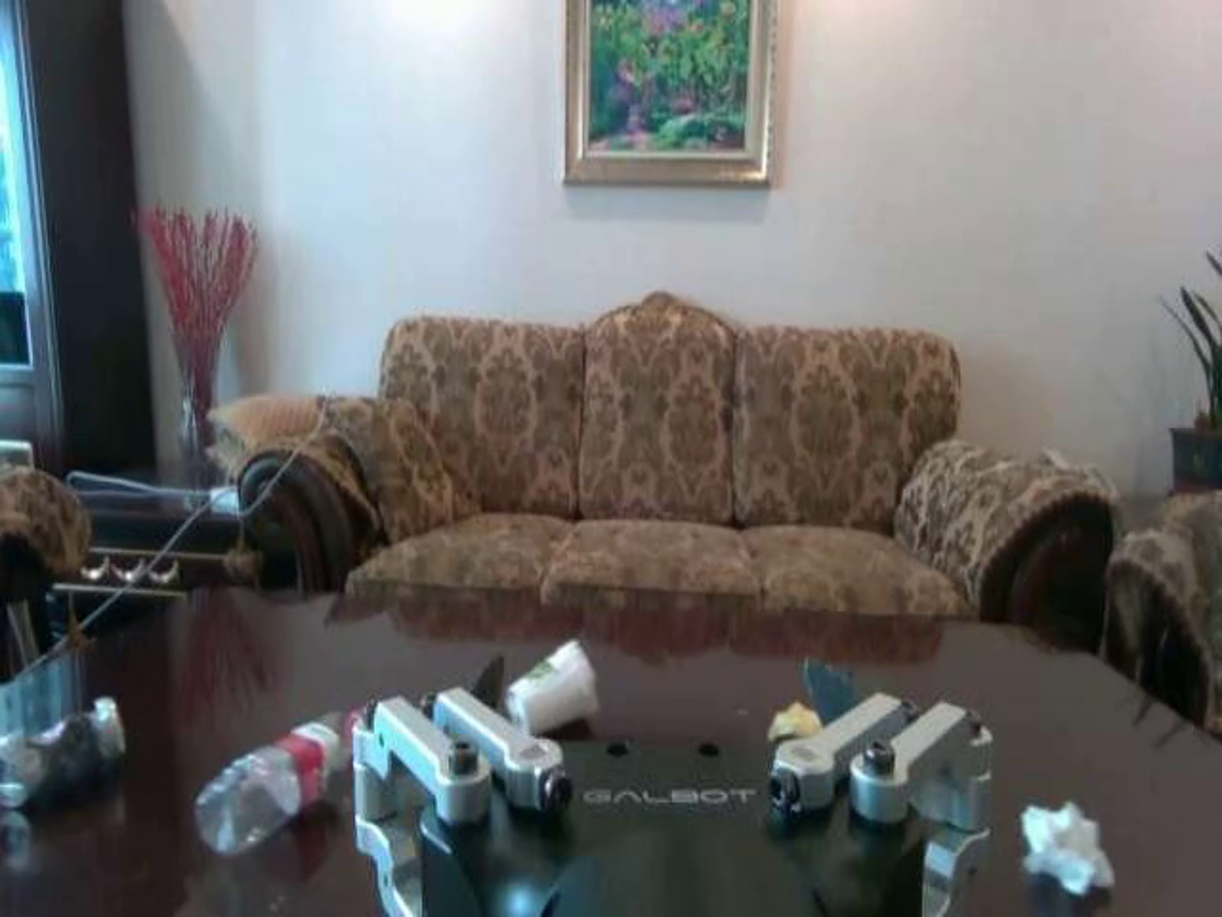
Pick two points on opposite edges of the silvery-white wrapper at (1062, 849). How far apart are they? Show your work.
Actual size ≈ 6.3 cm
Edge pixels: (1030, 853), (1101, 846)
Apparent size = √((1101 - 1030)² + (853 - 846)²) = 71 px
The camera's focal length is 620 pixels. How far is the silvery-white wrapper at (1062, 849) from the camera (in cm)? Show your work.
Depth = focal length · actual size / apparent size = 620 · 6.3 / 71 = 55.0 cm
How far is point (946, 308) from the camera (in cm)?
231.3
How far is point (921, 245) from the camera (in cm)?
230.6
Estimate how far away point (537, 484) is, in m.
2.118
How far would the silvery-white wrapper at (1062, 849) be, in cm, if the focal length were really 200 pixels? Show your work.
Depth = focal length · actual size / apparent size = 200 · 6.3 / 71 = 17.7 cm
